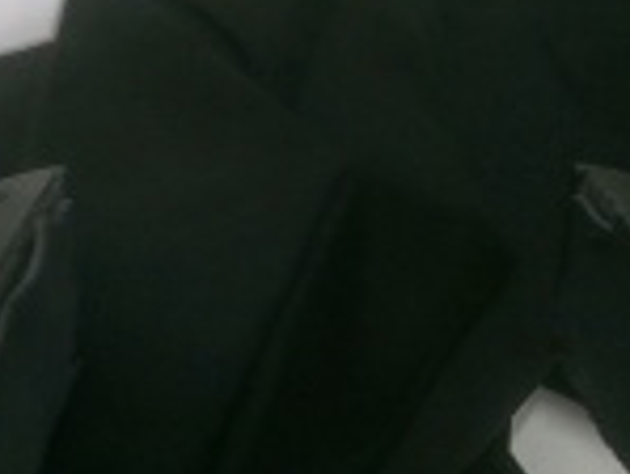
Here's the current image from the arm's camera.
Estimate how far from the lens point [27, 196] is. Give it in mm. Just the number.
95
Estimate how far from the lens point [547, 167] is. Give it in mm. Just the number.
213
Estimate how far from the lens point [327, 450] is. Give it in mm. Just the number.
163
Estimate how far from the lens point [145, 150] is. Give it in mm. Just the number.
179
